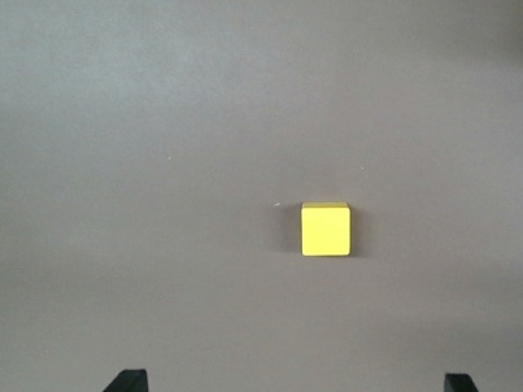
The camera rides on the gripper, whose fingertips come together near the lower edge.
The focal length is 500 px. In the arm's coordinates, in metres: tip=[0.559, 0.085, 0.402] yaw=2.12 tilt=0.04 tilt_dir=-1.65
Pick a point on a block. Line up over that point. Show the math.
Block: at (327, 229)
Where the gripper would land: (331, 229)
Offset right in the image ≈ -0.004 m
Offset up in the image ≈ 0.000 m
Image right, in the arm's axes = (cos(yaw), sin(yaw)) = (cos(2.12), sin(2.12)) = (-0.522, 0.853)
Image up, in the arm's axes = (-sin(yaw), cos(yaw)) = (-0.853, -0.522)
Move = offset right × image right + offset up × image up = -0.004 × (-0.522, 0.853) + 0.000 × (-0.853, -0.522) = (0.002, -0.003) m
New position = tip + move = (0.559, 0.085) + (0.002, -0.003) = (0.561, 0.082) m
Length of the move = √(0.002² + (-0.003)²) = 0.004 m
Lined up before the move (within 0.02 m)? 0.004 < 0.02, so yes
